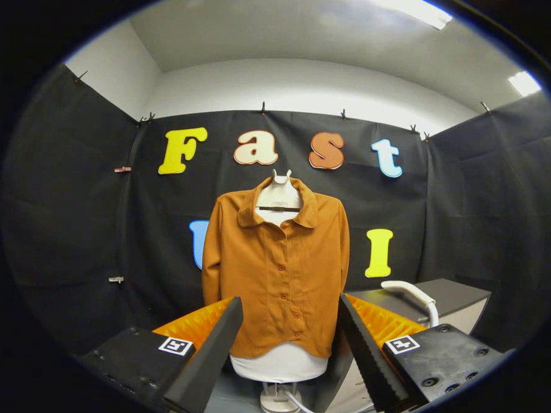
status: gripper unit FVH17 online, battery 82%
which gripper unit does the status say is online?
The gripper unit online is FVH17.

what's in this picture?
A fisheye view of a gripper facing a buttoned orange-brown shirt on a white mannequin, with colourful letters on a black backdrop behind it.

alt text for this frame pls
Gripper in front of an orange-brown shirt on a mannequin against a black lettered backdrop.

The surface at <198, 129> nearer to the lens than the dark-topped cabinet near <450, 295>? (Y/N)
N

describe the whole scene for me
An orange-brown collared shirt is on a white mannequin torso in front of black cloth hung on the walls. Colourful letters on the cloth spell "Fast" with more letters partly hidden below. The gripper's two dark fingers reach in from the bottom, and a white curved handle sits by a cabinet on the right.

